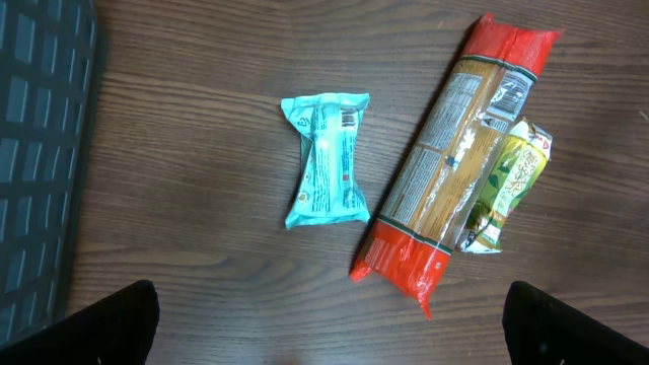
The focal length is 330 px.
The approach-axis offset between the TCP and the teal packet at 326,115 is 228mm.
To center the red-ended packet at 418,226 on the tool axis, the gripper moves 84mm to the right and 95mm down.
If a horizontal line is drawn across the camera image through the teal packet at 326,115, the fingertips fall below it.
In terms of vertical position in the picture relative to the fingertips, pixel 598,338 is further down.
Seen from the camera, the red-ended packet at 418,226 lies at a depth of 299mm.
